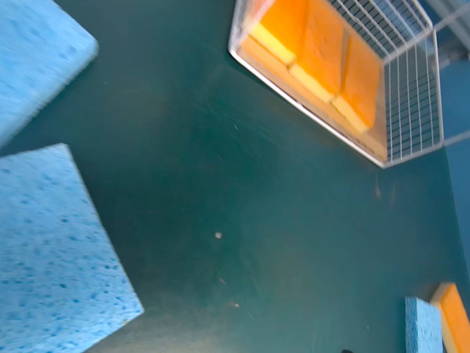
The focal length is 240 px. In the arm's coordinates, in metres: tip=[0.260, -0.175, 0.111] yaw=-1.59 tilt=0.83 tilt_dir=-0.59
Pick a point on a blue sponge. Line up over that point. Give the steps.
Blue sponge: at (22, 253)
Where the gripper would land: (146, 309)
Error right in the picture ≈ -0.077 m
Error up in the picture ≈ 0.038 m
Picture right, in the arm's axes = (cos(yaw), sin(yaw)) = (cos(-1.59), sin(-1.59)) = (-0.019, -1.000)
Picture up, in the arm's axes = (-sin(yaw), cos(yaw)) = (1.000, -0.019)
Move = error right * picture right + error up * picture up = -0.077 * (-0.019, -1.000) + 0.038 * (1.000, -0.019) = (0.039, 0.076) m
New position = tip + move = (0.260, -0.175) + (0.039, 0.076) = (0.299, -0.099) m
Length of the move = sqrt(0.039^2 + 0.076^2) = 0.085 m
Lined up already (within 0.02 m)? 0.085 >= 0.02, so no
